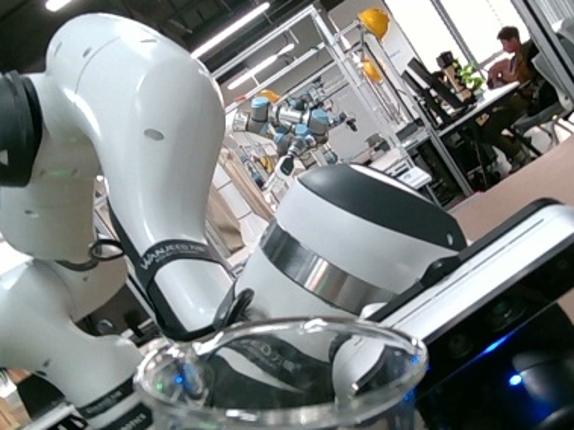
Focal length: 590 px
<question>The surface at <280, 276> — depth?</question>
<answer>Approx. 37.4 cm</answer>
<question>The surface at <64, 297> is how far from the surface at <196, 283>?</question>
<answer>Approx. 37.5 cm</answer>
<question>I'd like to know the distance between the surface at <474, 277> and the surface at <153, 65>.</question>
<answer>Approx. 36.0 cm</answer>
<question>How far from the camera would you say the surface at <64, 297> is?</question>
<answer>Approx. 76.6 cm</answer>
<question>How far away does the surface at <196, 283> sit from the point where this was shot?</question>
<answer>Approx. 45.8 cm</answer>
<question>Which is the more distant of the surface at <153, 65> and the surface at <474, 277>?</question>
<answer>The surface at <153, 65></answer>
